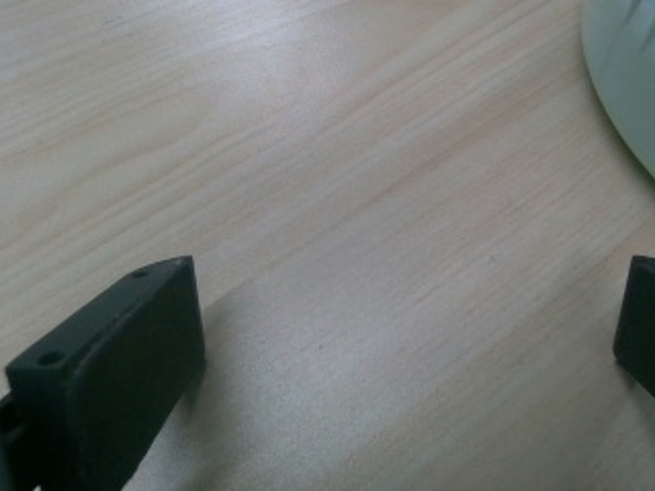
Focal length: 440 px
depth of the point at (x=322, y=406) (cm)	9.9
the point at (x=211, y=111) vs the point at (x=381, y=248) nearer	point at (x=381, y=248)
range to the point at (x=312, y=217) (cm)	11.9
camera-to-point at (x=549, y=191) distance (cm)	11.9
